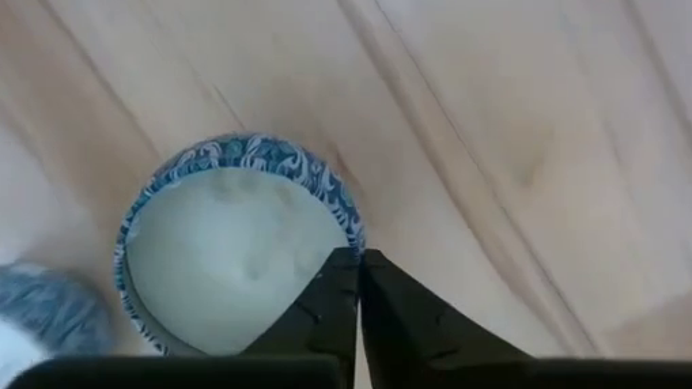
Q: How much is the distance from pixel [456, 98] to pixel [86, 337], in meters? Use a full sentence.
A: Pixel [86, 337] lies at a distance from pixel [456, 98] of about 0.142 meters.
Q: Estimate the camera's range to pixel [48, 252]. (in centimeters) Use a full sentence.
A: The z-distance from the camera to pixel [48, 252] is 15.6 centimeters.
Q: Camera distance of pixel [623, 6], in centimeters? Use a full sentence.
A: The range from the camera to pixel [623, 6] is 13.6 centimeters.
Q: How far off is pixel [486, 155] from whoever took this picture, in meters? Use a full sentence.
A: The estimated depth of pixel [486, 155] from the camera is 0.148 meters.
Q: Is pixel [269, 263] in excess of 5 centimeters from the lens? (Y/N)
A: Y
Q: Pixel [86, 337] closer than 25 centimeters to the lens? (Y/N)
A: Y
